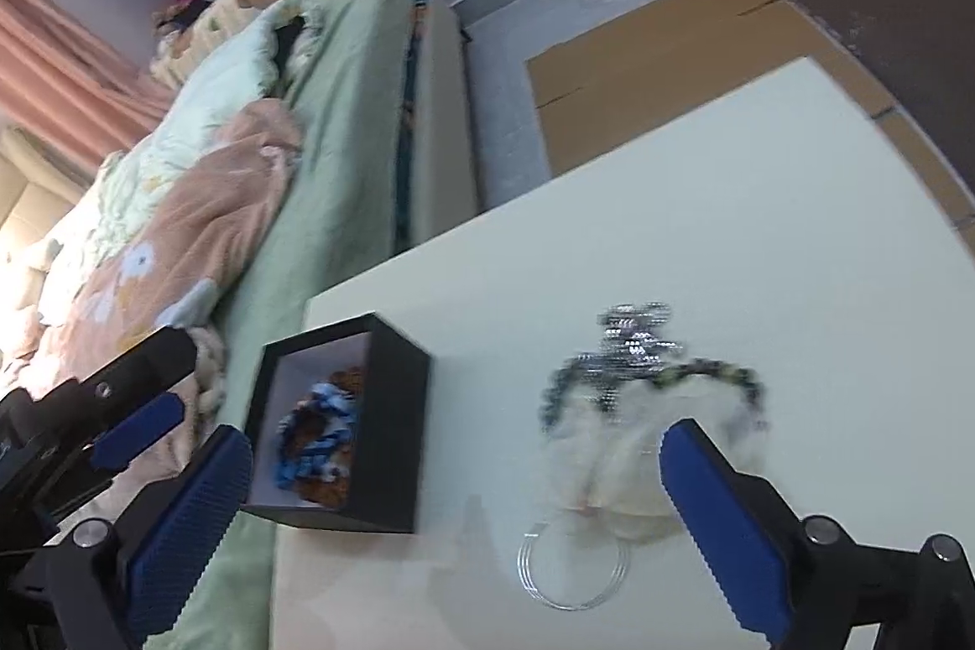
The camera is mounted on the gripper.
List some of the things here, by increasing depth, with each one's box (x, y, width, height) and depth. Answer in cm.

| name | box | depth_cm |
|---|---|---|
| black box | [243, 314, 187, 219] | 31.0 |
| pink blanket | [18, 99, 283, 419] | 60.9 |

